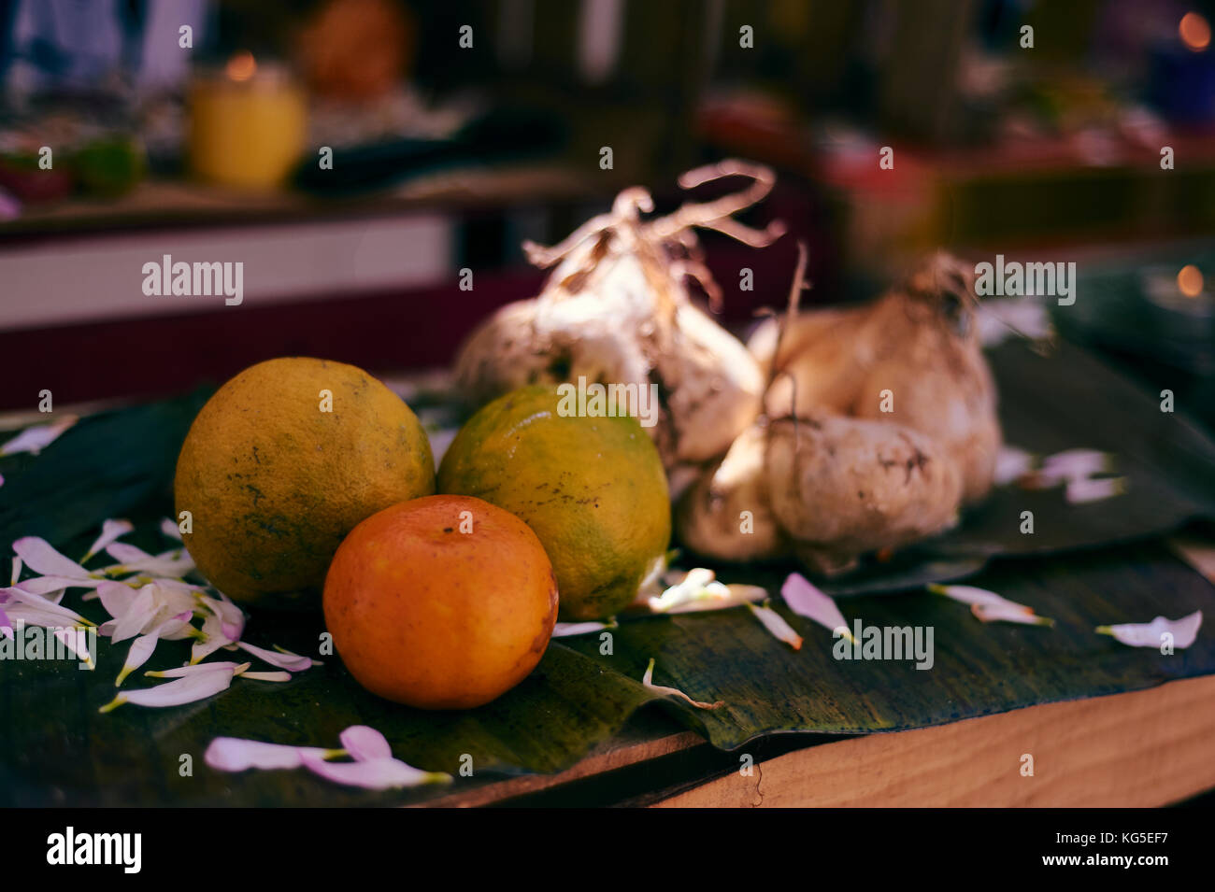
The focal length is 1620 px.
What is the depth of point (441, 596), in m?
0.442
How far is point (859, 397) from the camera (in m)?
0.570
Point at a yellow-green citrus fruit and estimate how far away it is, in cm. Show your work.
Location: (293, 474)
Endpoints: (193, 556), (390, 391)
Size in pixels = √((390 − 193)² + (556 − 391)²) = 257 px
True size ≈ 7.5 cm
Depth = focal length × true size ÷ size in pixels = 1620 × 7.5 ÷ 257 = 47.3 cm
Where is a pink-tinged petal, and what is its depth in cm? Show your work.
Location: (372, 773)
Endpoints: (304, 766), (450, 779)
Size in pixels = √((450 − 304)² + (779 − 766)²) = 147 px
True size ≈ 3.9 cm
Depth = focal length × true size ÷ size in pixels = 1620 × 3.9 ÷ 147 = 43.0 cm
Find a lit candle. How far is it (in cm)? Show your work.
Location: (246, 124)
Endpoints: (241, 186), (251, 55)
Size in pixels = √((251 − 241)² + (186 − 55)²) = 131 px
True size ≈ 7.5 cm
Depth = focal length × true size ÷ size in pixels = 1620 × 7.5 ÷ 131 = 92.7 cm
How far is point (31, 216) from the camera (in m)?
0.847
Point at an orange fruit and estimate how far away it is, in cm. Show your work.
Location: (440, 602)
Endpoints: (326, 612), (554, 592)
Size in pixels = √((554 − 326)² + (612 − 592)²) = 229 px
True size ≈ 6.3 cm
Depth = focal length × true size ÷ size in pixels = 1620 × 6.3 ÷ 229 = 44.6 cm
